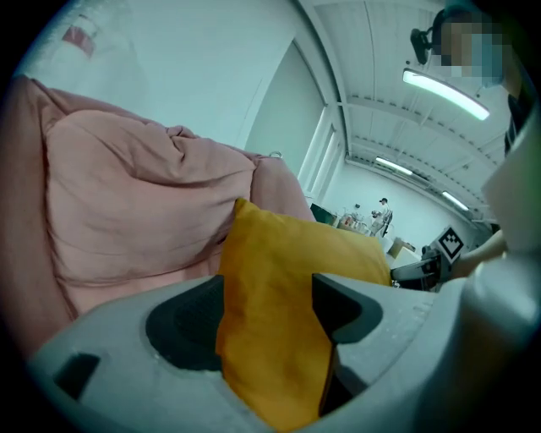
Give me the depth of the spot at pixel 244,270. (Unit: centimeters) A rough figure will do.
It's roughly 16 centimeters from the lens.
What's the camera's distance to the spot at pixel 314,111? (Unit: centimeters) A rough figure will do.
Around 183 centimeters.
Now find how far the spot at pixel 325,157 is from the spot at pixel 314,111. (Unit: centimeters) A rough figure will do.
Best guess: 152 centimeters.
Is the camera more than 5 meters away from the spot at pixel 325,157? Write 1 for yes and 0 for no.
0
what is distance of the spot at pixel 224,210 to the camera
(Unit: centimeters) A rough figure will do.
I'd estimate 22 centimeters.
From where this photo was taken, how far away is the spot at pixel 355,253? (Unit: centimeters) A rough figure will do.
Estimated at 19 centimeters.
